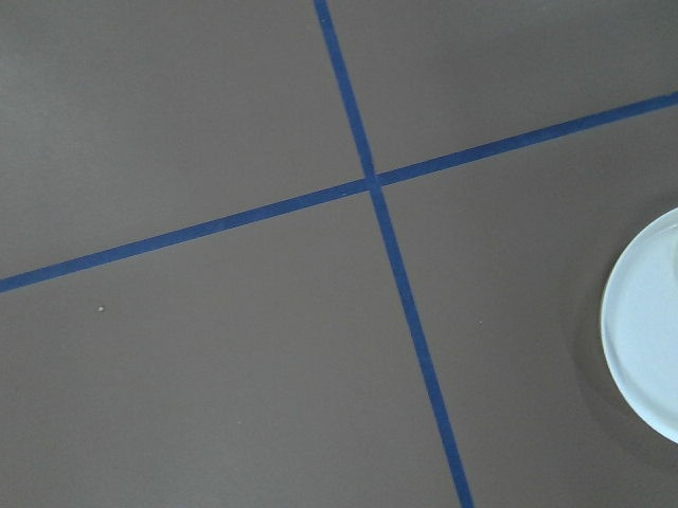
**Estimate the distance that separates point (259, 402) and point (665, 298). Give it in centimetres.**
roughly 31.6 cm

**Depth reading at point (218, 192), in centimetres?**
roughly 39.0 cm

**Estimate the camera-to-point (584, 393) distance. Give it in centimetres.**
roughly 37.0 cm

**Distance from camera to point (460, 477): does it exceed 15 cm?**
yes

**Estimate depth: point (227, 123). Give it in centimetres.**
roughly 39.0 cm

